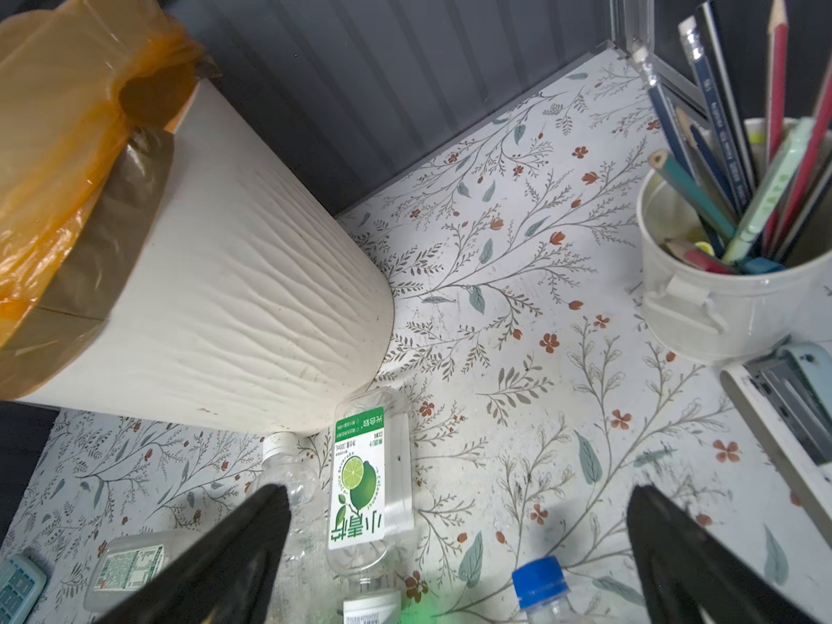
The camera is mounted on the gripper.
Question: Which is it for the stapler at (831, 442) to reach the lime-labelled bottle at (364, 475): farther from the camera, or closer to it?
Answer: Farther.

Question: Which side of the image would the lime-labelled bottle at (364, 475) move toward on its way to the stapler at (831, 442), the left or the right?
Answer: Right.

